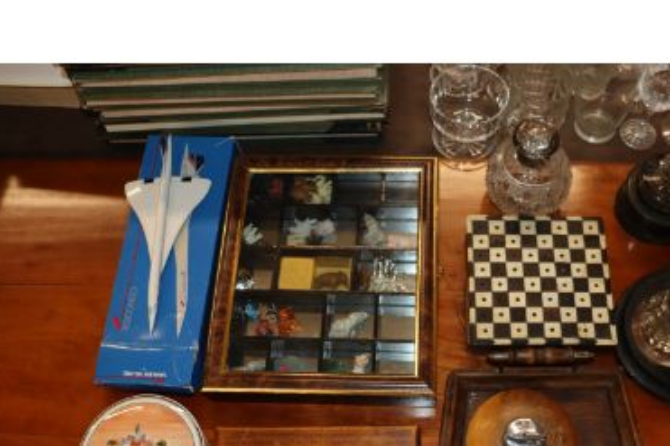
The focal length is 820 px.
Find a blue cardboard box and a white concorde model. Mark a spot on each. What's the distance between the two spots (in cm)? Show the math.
Blue cardboard box: pixel (132, 280), depth ≈ 74.2 cm
White concorde model: pixel (163, 217), depth ≈ 75.8 cm
Gap in the image plane ≈ 6.4 cm
Depth gap = 75.8 - 74.2 = 1.6 cm
Distance = sqrt(gap in the image plane^2 + depth gap^2) = sqrt(6.4^2 + 1.6^2) = 6.6 cm
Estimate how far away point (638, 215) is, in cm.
77.2
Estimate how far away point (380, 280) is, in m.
0.753
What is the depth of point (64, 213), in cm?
81.5
